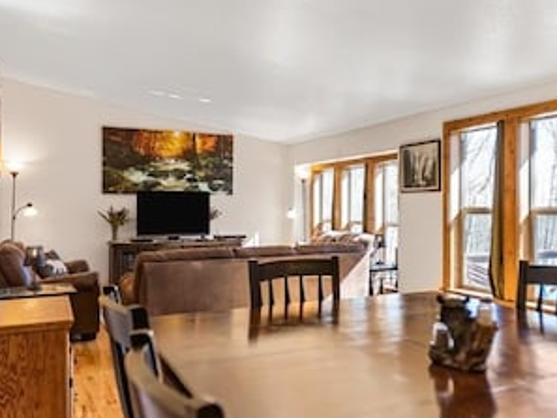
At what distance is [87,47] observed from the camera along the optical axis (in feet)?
18.0

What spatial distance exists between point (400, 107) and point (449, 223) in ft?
4.37

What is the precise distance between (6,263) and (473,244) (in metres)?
4.03

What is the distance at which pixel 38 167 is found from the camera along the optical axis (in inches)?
299

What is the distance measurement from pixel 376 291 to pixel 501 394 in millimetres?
5654

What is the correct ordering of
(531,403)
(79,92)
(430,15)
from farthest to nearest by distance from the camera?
(79,92), (430,15), (531,403)

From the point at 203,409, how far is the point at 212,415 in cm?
1

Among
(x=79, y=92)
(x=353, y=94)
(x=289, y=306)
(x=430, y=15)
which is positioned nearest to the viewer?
(x=289, y=306)

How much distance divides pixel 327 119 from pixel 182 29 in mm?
2719

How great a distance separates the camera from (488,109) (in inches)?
194

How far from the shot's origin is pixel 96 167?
7868mm

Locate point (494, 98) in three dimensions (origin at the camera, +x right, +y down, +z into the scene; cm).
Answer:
(195, -99, 486)

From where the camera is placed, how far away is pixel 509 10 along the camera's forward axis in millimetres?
3129

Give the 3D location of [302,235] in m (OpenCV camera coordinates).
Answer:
(0.43, 0.43, 8.85)

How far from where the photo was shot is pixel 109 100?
780cm

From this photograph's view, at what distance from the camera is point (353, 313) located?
2.10 m

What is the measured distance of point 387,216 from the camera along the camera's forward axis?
280 inches

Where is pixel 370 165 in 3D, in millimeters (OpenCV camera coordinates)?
(1227, -554, 7229)

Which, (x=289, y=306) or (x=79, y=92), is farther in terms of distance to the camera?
(x=79, y=92)

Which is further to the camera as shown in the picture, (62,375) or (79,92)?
(79,92)

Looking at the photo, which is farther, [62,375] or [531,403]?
[62,375]

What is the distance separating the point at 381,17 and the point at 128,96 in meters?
4.57

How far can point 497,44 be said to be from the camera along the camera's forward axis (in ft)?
12.0
